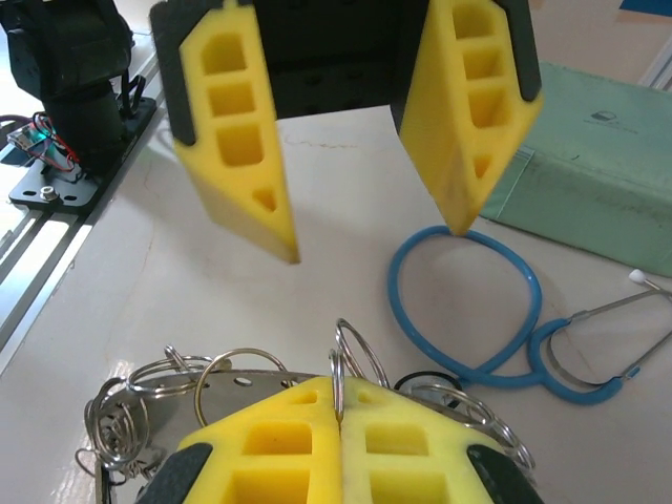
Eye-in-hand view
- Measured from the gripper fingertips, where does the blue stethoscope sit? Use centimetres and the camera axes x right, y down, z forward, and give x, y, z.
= [10.3, 5.4, 19.8]
